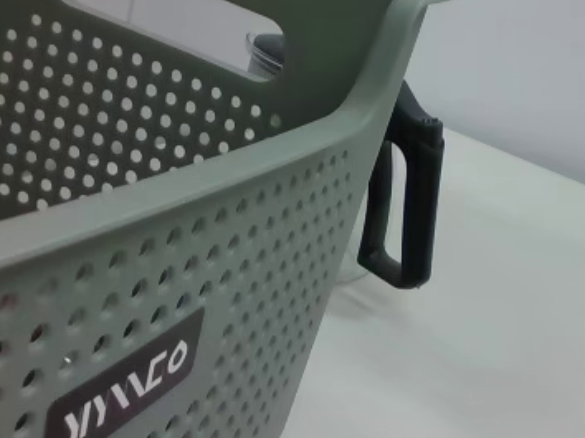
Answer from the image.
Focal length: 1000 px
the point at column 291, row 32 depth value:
39.9 cm
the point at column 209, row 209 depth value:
23.4 cm
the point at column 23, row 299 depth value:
18.8 cm
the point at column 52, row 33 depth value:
44.5 cm
